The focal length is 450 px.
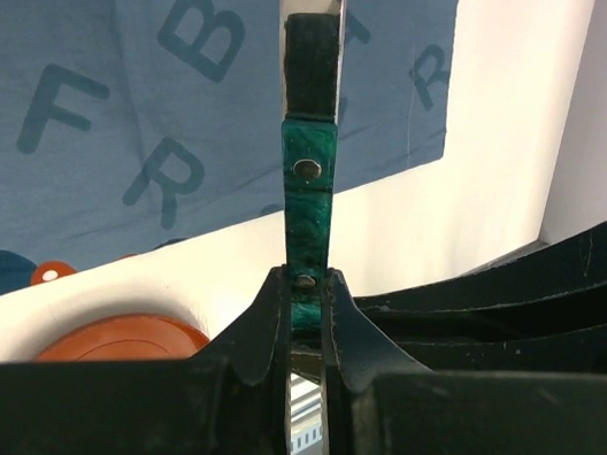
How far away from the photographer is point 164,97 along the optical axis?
0.302m

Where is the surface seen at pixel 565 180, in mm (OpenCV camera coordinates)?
(389, -69, 661)

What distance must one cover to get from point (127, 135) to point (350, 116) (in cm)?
19.0

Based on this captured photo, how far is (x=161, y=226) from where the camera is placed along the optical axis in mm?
339

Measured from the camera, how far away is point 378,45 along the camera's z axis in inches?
15.01

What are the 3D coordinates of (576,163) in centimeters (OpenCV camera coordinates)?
(39.5, -9.2, 64.1)

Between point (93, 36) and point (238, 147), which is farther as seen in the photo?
point (238, 147)

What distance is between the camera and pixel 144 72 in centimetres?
28.9

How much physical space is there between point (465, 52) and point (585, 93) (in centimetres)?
27.2

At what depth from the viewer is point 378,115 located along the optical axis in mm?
413

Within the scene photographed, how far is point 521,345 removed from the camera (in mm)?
129

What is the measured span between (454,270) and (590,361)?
50.1 cm

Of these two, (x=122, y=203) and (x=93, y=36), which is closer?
(x=93, y=36)

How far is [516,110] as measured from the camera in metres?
0.533

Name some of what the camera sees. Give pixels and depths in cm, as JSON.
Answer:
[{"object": "green marbled handle", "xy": [309, 186], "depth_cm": 10.9}]

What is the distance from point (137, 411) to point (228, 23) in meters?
0.315

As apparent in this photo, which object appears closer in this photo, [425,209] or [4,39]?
[4,39]

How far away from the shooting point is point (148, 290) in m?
0.357
